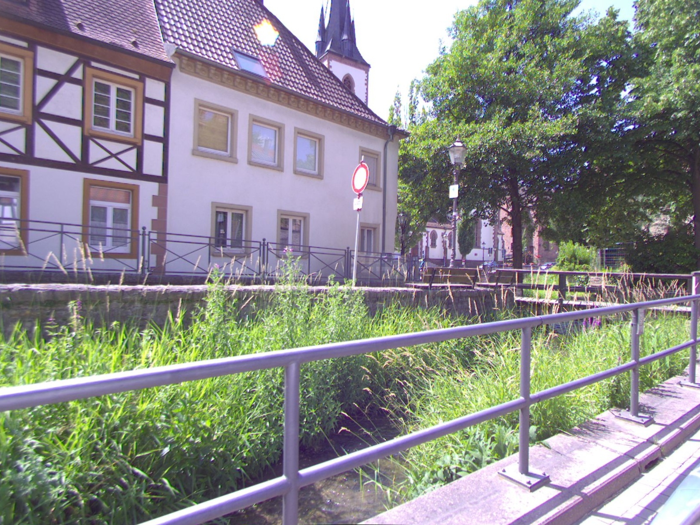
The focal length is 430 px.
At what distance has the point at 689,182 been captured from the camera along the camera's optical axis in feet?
69.9

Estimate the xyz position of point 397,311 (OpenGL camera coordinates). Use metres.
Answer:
(0.88, -0.88, -8.10)

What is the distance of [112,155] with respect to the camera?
1125cm

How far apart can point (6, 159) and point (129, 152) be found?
2.59m

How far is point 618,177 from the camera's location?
20813 mm

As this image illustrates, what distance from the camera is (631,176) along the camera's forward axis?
19192mm

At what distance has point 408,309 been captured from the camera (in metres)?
7.34

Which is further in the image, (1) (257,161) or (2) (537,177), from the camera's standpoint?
(2) (537,177)

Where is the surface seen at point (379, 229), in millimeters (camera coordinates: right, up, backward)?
(1221, 1335, -18151)

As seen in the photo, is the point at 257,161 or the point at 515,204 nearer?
the point at 257,161

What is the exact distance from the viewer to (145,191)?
38.9 ft

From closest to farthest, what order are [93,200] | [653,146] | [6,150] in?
1. [6,150]
2. [93,200]
3. [653,146]

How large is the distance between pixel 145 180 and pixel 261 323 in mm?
7942

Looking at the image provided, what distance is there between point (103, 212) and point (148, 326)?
24.5 ft

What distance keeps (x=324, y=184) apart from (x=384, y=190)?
10.7ft

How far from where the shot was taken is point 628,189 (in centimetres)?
2117

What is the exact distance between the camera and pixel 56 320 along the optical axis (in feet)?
15.4

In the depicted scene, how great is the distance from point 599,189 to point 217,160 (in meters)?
16.7

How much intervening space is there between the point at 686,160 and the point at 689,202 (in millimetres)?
1963

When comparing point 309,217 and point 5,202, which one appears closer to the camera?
point 5,202

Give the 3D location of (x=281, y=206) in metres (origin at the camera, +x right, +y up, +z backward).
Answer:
(-2.33, 1.82, -14.80)

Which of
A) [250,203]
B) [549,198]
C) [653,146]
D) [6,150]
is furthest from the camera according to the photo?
[549,198]

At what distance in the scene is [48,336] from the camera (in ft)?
15.7
